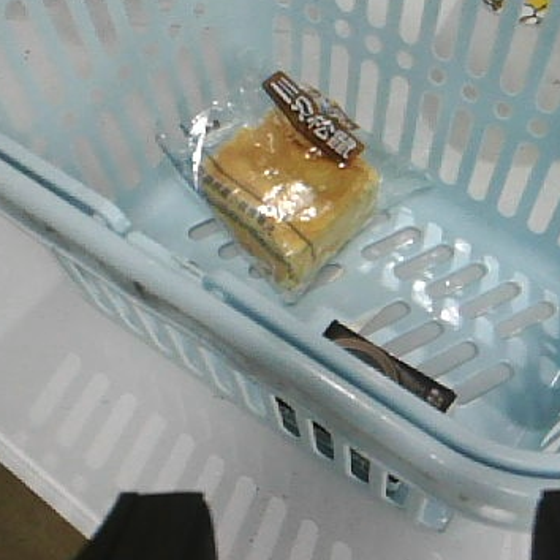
Depth estimate for the small dark label at (317, 116), please. A rough figure will do. Answer in a sentence.

In camera coordinates, the small dark label at (317, 116) has a depth of 0.42 meters.

The small dark label at (317, 116), length end to end? A rough figure will do. Answer in a sentence.

Lengthwise, the small dark label at (317, 116) comes in at around 0.06 meters.

